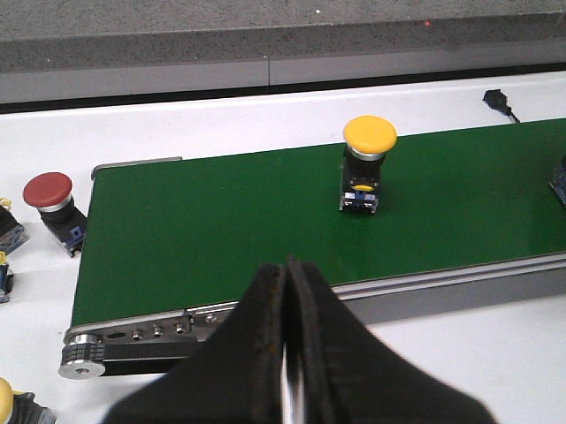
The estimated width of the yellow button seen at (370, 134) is 36 mm.
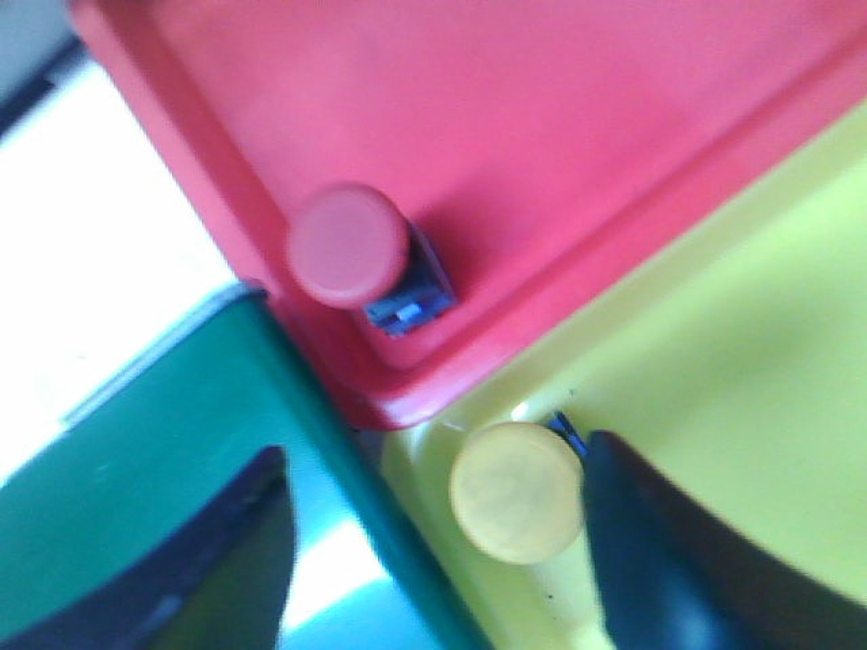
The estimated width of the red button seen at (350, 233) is 37 mm.
